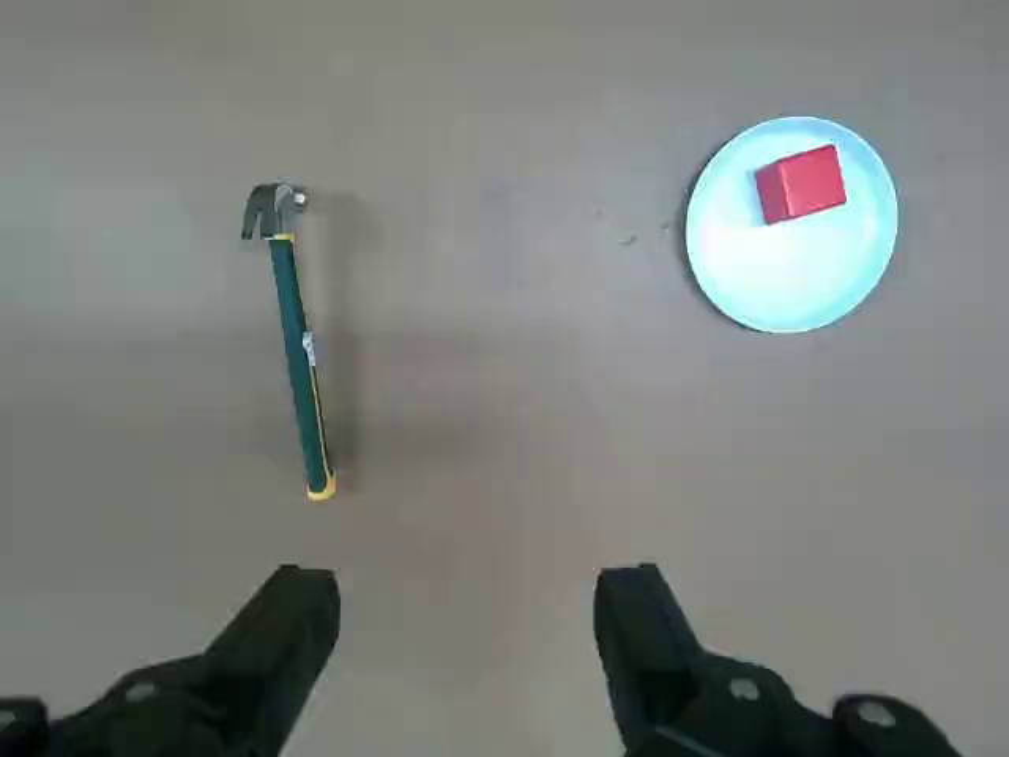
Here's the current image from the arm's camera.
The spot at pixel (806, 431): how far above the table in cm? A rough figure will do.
0 cm
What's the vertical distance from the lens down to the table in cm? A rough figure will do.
56 cm
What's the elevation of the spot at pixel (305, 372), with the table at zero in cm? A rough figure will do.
4 cm
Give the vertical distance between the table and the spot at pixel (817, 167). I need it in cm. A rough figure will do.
5 cm
